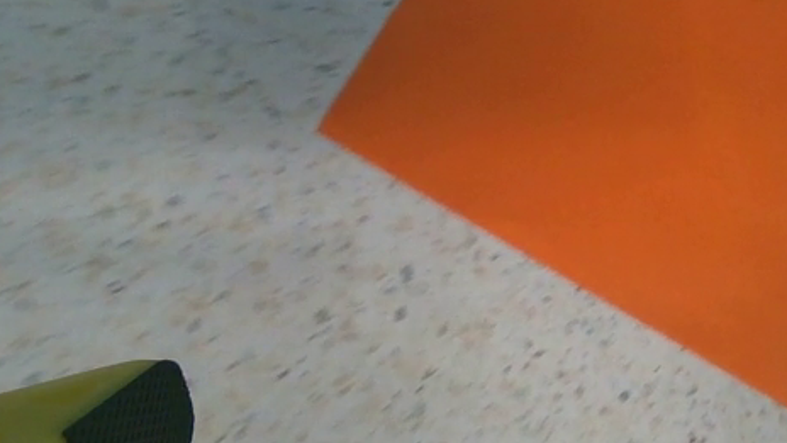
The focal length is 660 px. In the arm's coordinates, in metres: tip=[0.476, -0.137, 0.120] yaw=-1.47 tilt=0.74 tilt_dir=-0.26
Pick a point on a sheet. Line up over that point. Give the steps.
Sheet: at (664, 70)
Going straight down, the gripper lands at: (392, 341)
Error right in the picture ~ 0.092 m
Error up in the picture ~ 0.090 m
Picture right, in the arm's axes = (cos(yaw), sin(yaw)) = (cos(-1.47), sin(-1.47)) = (0.101, -0.995)
Picture up, in the arm's axes = (-sin(yaw), cos(yaw)) = (0.995, 0.101)
Move = error right * picture right + error up * picture up = 0.092 * (0.101, -0.995) + 0.090 * (0.995, 0.101) = (0.099, -0.082) m
Goal = tip + move = (0.476, -0.137) + (0.099, -0.082) = (0.575, -0.219) m
Distance to move = sqrt(0.099**2 + (-0.082)**2) = 0.129 m
Lined up to begin with (within 0.02 m)? 0.129 >= 0.02, so no
